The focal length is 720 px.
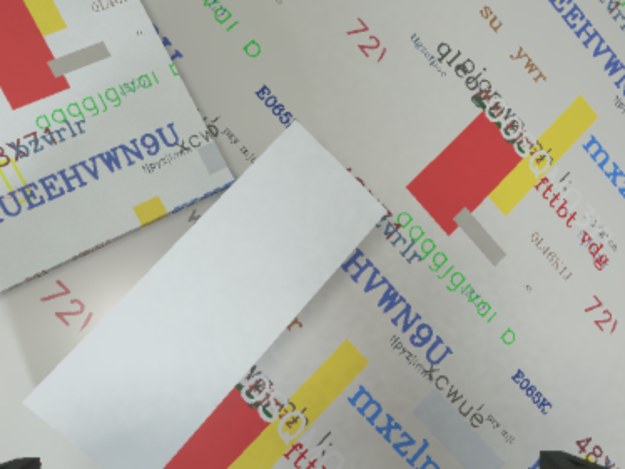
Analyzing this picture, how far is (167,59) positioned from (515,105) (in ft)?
0.489

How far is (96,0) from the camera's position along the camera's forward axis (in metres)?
0.265

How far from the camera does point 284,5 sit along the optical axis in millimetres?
294

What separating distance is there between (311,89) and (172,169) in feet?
0.220

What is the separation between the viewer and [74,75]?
259 millimetres

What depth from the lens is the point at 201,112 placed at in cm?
27.9

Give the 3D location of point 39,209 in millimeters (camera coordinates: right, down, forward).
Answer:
(-92, -8, 250)

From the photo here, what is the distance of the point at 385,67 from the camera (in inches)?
11.89

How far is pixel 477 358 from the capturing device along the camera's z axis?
0.295 meters

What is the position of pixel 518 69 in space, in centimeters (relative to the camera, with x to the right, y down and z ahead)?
(9.1, -7.3, 31.9)

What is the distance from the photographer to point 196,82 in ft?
0.918

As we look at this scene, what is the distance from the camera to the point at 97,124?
0.849 ft

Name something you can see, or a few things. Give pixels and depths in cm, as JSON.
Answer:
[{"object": "block", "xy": [208, 311], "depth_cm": 22.7}]
